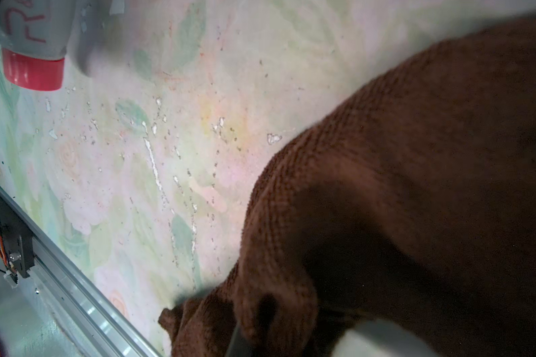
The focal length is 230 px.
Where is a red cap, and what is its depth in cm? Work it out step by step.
Pixel: (34, 70)
Opposite edges: (28, 89), (33, 57)
Span in the image = sqrt((33 - 28)^2 + (89 - 57)^2) = 32 px
True span: about 1.9 cm
Depth = focal length * true span / span in the image = 230 * 1.9 / 32 = 13.7 cm
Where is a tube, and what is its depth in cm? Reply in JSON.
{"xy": [37, 23], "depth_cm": 12.5}
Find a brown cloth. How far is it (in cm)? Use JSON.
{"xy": [425, 181], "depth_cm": 7.5}
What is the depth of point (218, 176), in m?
0.122
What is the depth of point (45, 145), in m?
0.224
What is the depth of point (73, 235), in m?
0.225
